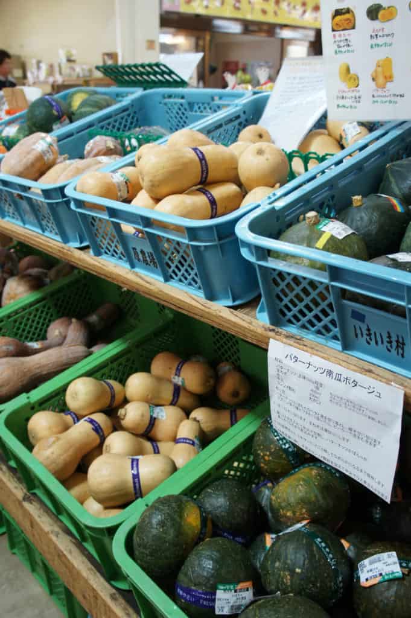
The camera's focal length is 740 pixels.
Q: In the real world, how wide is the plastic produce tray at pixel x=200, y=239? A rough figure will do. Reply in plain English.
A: Somewhere near 0.5 m.
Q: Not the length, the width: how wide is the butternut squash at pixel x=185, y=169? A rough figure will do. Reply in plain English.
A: I'd put it at 0.1 m.
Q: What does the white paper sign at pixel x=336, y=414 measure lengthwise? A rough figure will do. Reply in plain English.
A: close to 0.3 m
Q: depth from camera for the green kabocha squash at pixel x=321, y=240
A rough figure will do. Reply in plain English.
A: Close to 1.3 m.
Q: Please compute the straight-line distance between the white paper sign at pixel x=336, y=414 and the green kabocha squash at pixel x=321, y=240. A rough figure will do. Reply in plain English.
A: approx 0.3 m
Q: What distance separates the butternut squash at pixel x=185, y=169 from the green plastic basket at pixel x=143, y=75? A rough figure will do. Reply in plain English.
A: roughly 1.4 m
